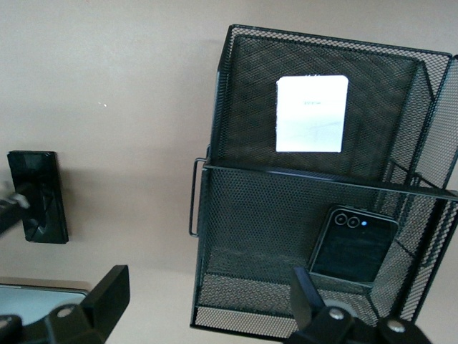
lateral delta fingertips to the squarish black phone
Answer in a sentence.

The arm's lateral step to align the jaws with the squarish black phone is 14.1 cm to the right.

Still short of the squarish black phone after the jaws advance 27 cm straight ahead? Answer yes or no.

No.

